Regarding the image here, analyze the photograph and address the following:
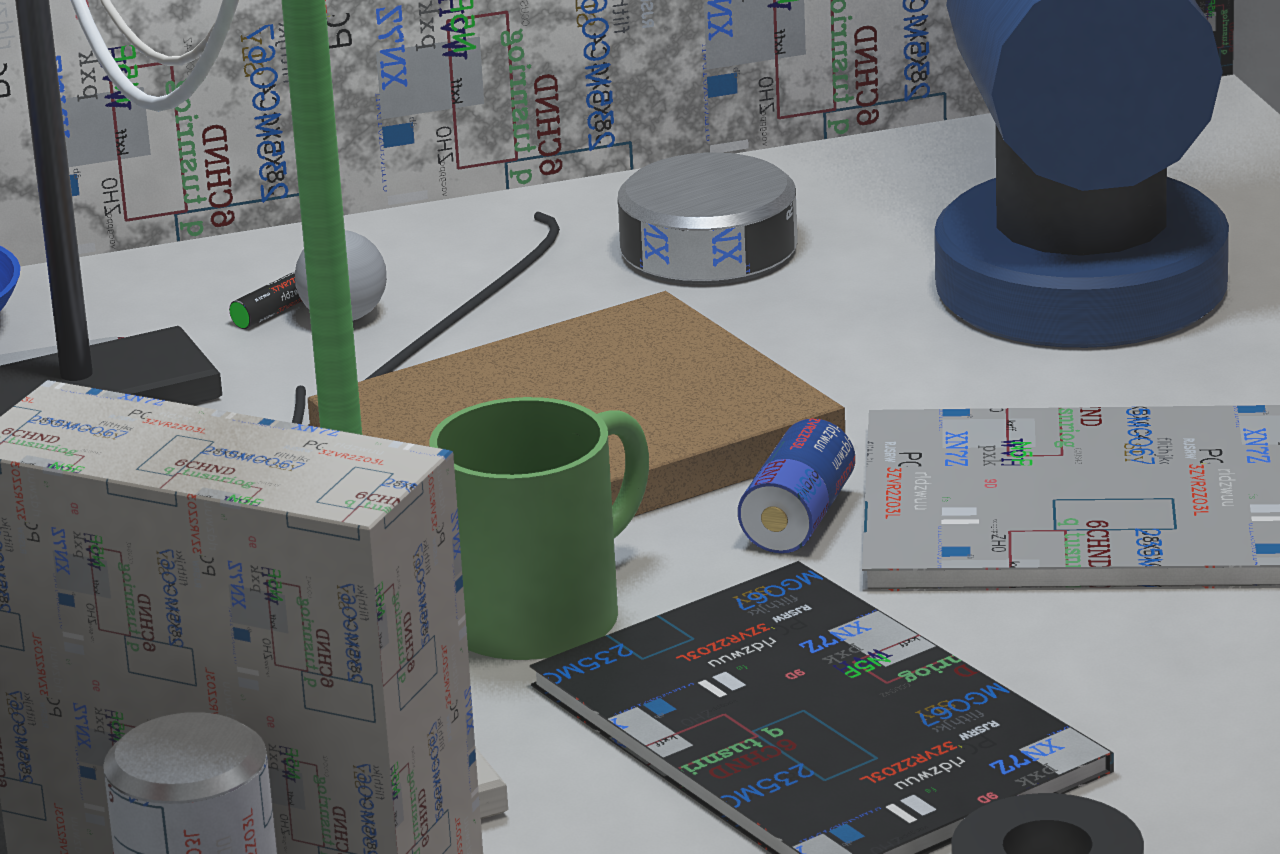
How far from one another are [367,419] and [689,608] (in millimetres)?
211

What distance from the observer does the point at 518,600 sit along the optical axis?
1.68 m

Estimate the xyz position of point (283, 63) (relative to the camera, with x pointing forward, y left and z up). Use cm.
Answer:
(219.6, 18.4, 18.8)

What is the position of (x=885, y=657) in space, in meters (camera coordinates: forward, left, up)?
(1.664, -0.096, -0.090)

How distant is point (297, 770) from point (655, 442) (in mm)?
412

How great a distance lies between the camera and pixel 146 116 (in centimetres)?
218.7

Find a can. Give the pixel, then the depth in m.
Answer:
[707,218], 1.988 m

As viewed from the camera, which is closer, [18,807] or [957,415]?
[18,807]

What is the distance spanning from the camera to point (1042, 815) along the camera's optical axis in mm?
1538

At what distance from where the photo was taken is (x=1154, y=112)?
1884 millimetres

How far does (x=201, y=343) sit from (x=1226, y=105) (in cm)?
55.4

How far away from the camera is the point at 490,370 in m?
1.89

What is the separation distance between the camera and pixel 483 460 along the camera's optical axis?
1726 millimetres

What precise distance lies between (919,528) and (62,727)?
0.43m

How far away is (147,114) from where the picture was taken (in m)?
2.19

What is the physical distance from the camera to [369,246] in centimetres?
197.2

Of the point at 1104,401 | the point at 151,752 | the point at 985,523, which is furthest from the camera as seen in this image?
the point at 1104,401

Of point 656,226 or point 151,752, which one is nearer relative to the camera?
point 151,752
